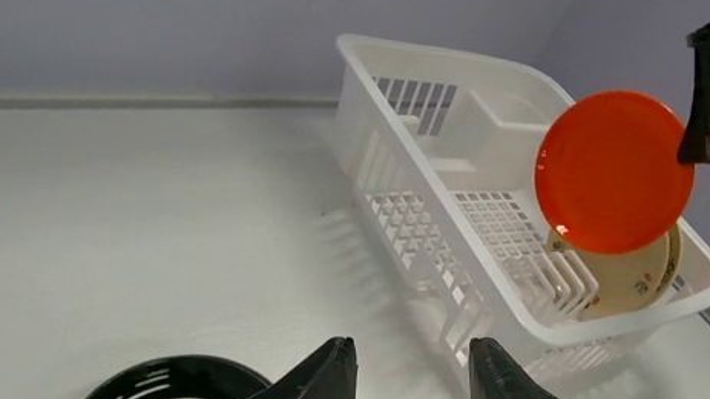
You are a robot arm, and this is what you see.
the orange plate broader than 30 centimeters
no
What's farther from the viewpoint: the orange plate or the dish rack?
dish rack
